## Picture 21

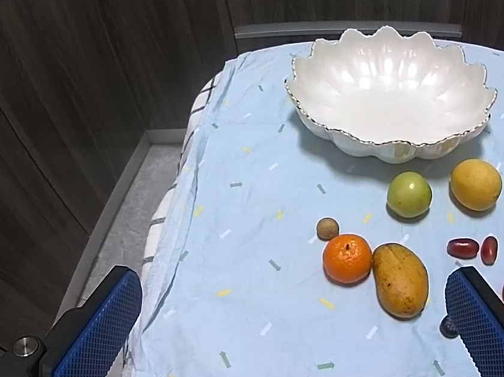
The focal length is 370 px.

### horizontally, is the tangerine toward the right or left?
Right

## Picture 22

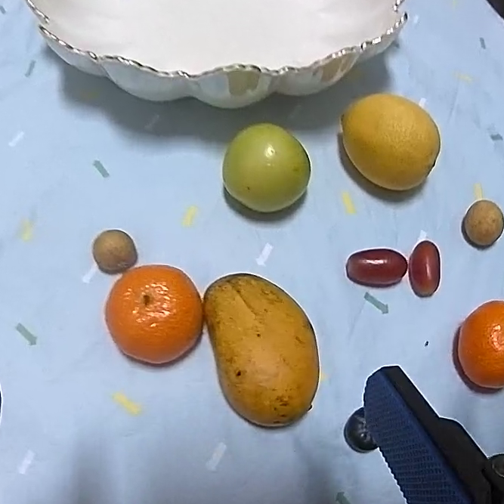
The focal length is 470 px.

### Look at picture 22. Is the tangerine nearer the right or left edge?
Left

